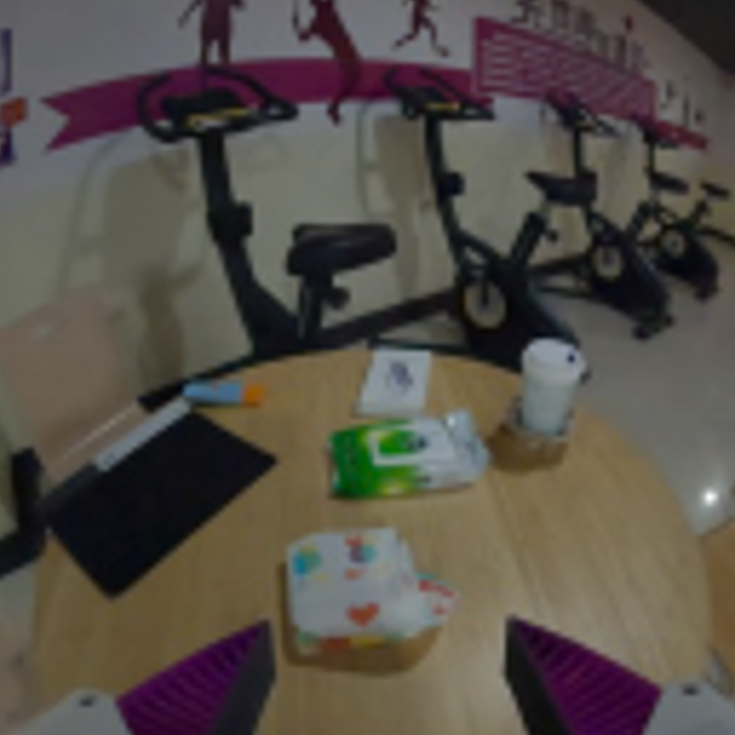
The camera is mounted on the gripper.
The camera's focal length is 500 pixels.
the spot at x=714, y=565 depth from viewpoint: 0.9 m
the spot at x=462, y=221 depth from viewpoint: 3.0 m
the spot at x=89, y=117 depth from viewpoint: 1.5 m
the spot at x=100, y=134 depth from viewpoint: 1.6 m
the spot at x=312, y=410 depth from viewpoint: 0.8 m
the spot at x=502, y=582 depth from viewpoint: 0.5 m
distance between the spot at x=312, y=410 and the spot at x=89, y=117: 1.6 m
